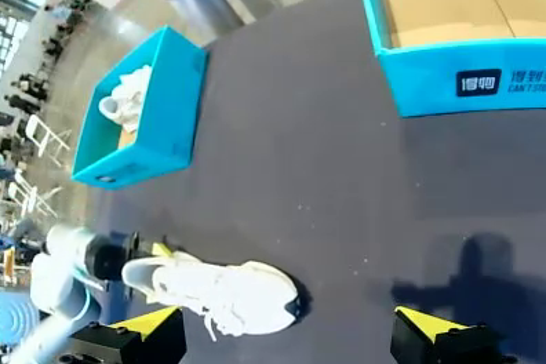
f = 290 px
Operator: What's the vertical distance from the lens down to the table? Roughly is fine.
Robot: Roughly 37 centimeters.
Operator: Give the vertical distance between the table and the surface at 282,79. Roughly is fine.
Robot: Roughly 0 centimeters.
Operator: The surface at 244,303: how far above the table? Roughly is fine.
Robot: Roughly 6 centimeters.
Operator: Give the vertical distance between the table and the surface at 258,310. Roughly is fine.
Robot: Roughly 6 centimeters.
